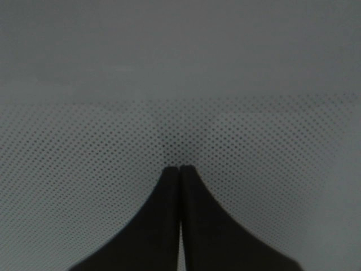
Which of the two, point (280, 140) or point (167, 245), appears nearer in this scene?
point (167, 245)

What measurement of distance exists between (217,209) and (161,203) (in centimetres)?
1.7

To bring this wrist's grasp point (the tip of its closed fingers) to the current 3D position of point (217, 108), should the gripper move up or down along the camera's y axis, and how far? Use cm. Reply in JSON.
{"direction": "up", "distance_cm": 3.9}

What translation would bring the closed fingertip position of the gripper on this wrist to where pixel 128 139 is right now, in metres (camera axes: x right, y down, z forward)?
(-0.024, -0.024, 0.010)

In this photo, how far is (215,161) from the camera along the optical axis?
0.136 m

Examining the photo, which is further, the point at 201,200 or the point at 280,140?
the point at 280,140

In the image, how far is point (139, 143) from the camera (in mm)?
132

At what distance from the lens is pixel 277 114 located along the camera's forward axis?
0.420ft

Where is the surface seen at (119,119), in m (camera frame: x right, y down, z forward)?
(-0.027, -0.002, 0.127)

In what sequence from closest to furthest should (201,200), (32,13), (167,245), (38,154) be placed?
(167,245) → (201,200) → (32,13) → (38,154)

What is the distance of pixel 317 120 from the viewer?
0.129 m

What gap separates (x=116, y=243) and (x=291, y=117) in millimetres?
96

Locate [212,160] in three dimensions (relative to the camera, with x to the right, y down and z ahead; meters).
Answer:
(0.016, 0.018, 0.136)

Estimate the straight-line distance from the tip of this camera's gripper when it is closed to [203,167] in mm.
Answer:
23

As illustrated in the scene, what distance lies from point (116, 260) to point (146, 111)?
0.247ft

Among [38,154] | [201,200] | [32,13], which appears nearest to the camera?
[201,200]

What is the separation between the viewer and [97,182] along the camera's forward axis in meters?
0.138

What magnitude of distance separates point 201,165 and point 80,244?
0.079m

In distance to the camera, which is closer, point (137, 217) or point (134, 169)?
point (137, 217)

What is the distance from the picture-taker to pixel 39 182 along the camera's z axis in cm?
13.6

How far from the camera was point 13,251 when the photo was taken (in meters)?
0.152

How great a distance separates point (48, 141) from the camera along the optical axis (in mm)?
129

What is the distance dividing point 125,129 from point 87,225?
2.30 inches

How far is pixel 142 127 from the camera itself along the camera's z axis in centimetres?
12.9

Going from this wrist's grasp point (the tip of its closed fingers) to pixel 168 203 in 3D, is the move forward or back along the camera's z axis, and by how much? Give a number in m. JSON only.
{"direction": "back", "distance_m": 0.033}

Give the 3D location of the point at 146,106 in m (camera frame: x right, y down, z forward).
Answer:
(-0.015, -0.007, 0.126)

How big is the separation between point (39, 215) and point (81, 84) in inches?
2.92
